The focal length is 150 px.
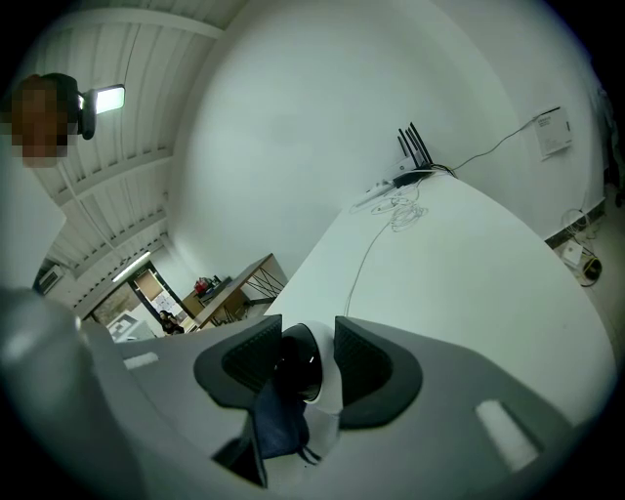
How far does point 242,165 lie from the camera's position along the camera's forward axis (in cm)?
114.6

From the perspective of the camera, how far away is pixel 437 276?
0.18m

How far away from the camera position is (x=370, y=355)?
0.06m

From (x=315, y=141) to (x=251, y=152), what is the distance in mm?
568

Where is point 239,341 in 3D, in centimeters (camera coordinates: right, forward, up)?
(-3.7, 6.5, -5.0)

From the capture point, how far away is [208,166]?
131.1cm

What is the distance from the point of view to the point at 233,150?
1097 millimetres

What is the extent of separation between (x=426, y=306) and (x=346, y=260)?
0.25 metres

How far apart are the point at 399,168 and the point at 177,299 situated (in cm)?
459.1

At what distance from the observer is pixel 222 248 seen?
2.01 meters

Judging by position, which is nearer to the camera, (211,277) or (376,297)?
(376,297)

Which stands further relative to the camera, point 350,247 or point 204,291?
point 204,291

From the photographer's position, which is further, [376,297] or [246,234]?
[246,234]

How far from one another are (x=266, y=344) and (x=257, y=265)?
1.55 meters

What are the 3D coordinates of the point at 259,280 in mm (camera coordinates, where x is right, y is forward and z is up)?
(-678, 1889, -465)

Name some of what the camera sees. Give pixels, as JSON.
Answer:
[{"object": "cloth", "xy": [275, 422]}]

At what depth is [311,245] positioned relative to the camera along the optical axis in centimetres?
131.5

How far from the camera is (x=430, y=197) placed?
35.8cm
